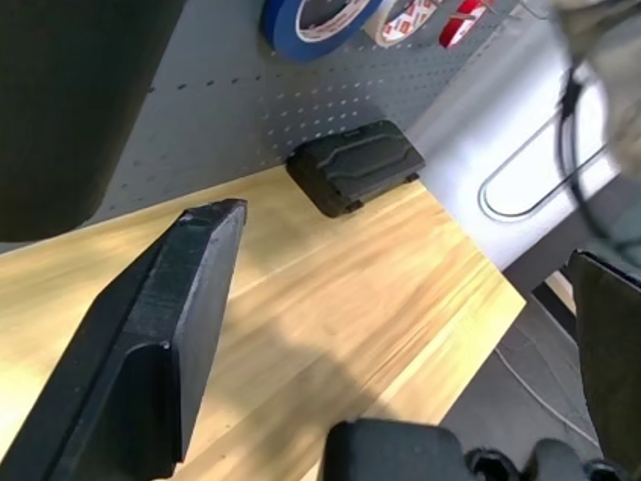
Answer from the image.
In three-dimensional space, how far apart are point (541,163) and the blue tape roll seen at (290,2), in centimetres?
~75.3 cm
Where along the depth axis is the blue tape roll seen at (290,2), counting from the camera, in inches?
14.2 in from the camera.
